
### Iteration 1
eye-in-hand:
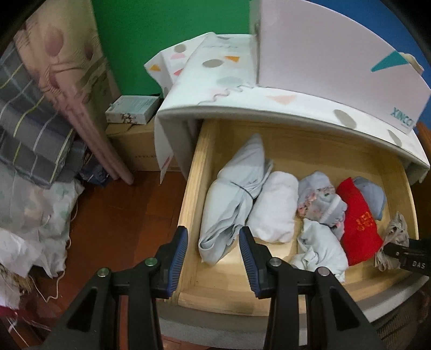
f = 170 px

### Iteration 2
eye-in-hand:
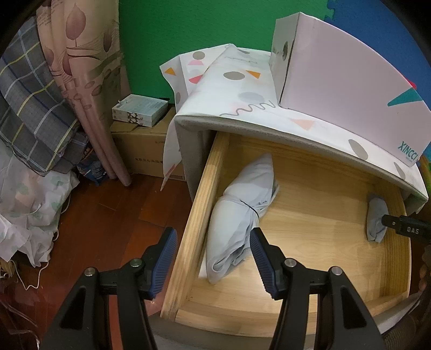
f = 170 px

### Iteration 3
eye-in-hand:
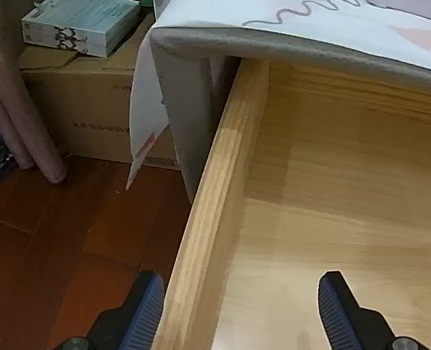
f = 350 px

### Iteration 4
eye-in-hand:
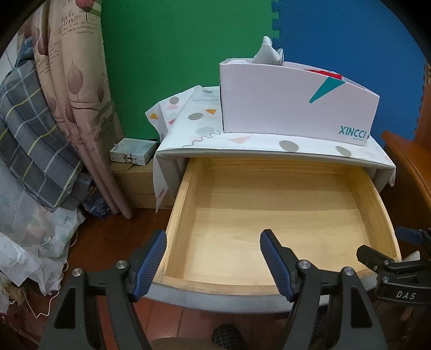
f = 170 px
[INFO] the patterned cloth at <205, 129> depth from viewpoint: 267 millimeters.
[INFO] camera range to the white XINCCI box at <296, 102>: 197 millimeters.
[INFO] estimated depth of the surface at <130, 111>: 585 millimeters.
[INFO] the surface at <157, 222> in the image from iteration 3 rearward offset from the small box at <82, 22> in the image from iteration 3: 101 millimeters.
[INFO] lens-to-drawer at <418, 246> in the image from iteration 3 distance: 222 millimeters.
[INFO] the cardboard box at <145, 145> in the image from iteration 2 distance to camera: 493 millimeters.
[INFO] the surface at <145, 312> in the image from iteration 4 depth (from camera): 410 millimeters.
